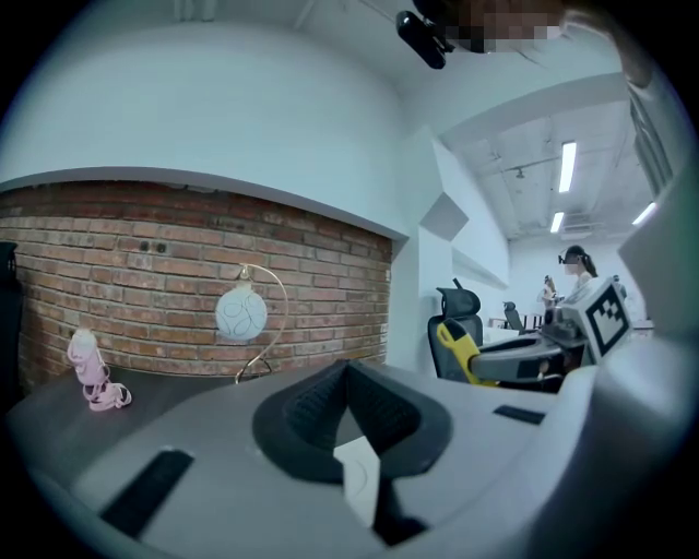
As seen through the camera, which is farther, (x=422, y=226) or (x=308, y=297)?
(x=422, y=226)

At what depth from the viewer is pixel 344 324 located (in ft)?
2.517

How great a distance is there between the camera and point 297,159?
1.695 feet

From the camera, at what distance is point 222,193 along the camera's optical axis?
1.590 feet

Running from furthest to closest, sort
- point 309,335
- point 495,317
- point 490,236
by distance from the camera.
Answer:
point 495,317
point 490,236
point 309,335

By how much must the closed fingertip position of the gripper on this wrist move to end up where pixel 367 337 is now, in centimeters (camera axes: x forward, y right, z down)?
(73.3, 9.5, 25.7)

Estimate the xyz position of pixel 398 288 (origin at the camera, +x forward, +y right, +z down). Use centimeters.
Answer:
(89.8, 27.9, 5.1)

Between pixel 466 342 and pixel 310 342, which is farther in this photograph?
pixel 310 342

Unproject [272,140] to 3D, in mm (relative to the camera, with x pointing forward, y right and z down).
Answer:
(461, -276, -509)

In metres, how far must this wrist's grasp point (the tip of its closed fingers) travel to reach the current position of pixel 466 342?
0.149

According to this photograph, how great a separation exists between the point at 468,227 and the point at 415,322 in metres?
1.333

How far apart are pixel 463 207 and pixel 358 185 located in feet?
2.242

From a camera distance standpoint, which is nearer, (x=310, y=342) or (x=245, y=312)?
(x=245, y=312)

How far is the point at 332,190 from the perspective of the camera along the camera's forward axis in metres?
0.596

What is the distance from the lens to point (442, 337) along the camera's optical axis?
0.592 ft

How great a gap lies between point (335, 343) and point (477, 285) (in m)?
2.356

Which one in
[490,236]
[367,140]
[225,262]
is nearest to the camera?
[225,262]

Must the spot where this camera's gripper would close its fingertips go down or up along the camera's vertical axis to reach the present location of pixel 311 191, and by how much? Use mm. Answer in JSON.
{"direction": "up", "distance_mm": 374}

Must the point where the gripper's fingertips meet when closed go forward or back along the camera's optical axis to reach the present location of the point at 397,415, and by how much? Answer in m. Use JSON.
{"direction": "back", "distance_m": 0.053}

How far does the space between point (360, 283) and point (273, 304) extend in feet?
1.409

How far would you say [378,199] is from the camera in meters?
0.737

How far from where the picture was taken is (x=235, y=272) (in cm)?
52.2

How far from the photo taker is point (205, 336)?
0.450m

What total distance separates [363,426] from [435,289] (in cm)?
93.7

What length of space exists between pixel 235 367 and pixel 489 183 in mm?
3941

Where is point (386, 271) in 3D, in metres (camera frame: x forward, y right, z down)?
(0.937, 0.219, -0.049)

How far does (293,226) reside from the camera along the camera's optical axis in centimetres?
64.6
